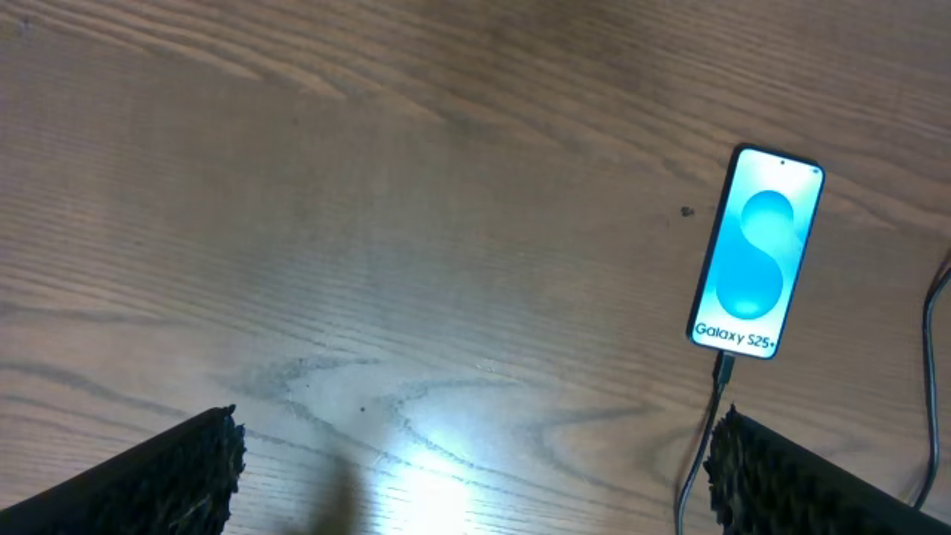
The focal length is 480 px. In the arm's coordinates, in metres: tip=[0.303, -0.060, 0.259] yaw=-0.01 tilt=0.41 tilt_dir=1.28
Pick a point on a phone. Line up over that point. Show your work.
Phone: at (770, 193)
Where the gripper would land: (434, 290)
Gap right in the image ~ 0.258 m
Gap up in the image ~ 0.077 m
Image right, in the arm's axes = (cos(yaw), sin(yaw)) = (cos(-0.01), sin(-0.01)) = (1.000, -0.010)
Image up, in the arm's axes = (-sin(yaw), cos(yaw)) = (0.010, 1.000)
Move = gap right * image right + gap up * image up = 0.258 * (1.000, -0.010) + 0.077 * (0.010, 1.000) = (0.259, 0.074) m
New position = tip + move = (0.303, -0.060) + (0.259, 0.074) = (0.562, 0.014) m
Distance to move = sqrt(0.259**2 + 0.074**2) = 0.269 m
Lined up to begin with (within 0.02 m)? 0.269 >= 0.02, so no
